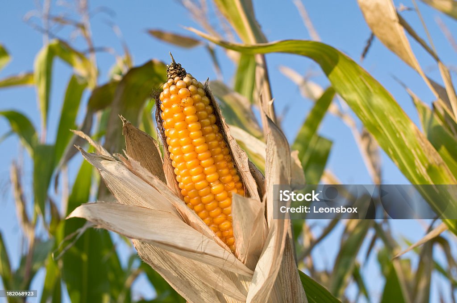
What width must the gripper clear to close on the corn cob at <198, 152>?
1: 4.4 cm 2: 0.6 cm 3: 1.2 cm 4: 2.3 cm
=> 1
